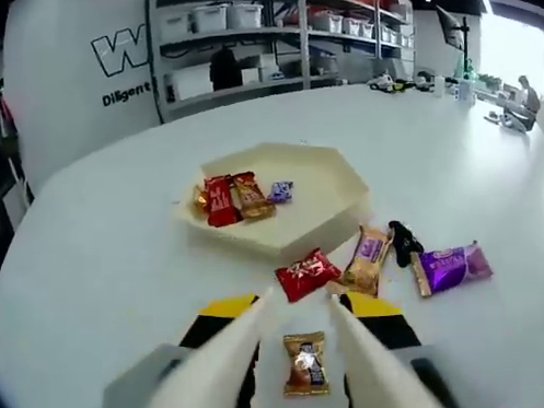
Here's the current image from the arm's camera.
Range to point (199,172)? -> 29 cm.
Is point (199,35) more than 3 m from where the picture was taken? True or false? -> False.
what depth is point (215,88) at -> 204 cm.
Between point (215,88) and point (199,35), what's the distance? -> 67 cm.
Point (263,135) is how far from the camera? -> 47 cm.
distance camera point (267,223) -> 23 cm.
